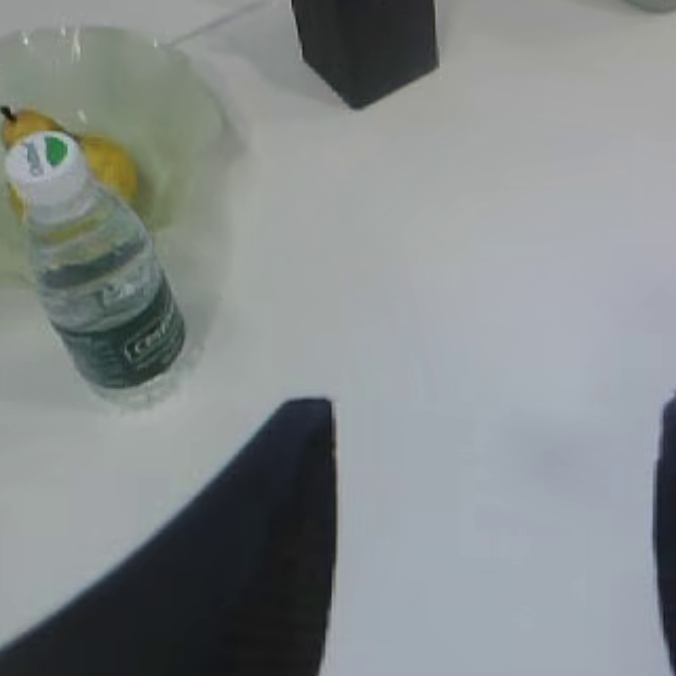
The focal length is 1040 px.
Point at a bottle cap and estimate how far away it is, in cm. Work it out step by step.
Pixel: (45, 163)
Edge pixels: (27, 138), (69, 201)
Size in pixels = sqrt((69 - 27)^2 + (201 - 138)^2) = 76 px
Actual size: about 3.4 cm
Distance = focal length * actual size / size in pixels = 1040 * 3.4 / 76 = 46.5 cm
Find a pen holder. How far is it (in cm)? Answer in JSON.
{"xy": [364, 20], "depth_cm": 67.6}
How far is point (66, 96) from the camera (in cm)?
71.4
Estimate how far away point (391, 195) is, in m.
0.676
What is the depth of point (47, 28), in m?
0.713
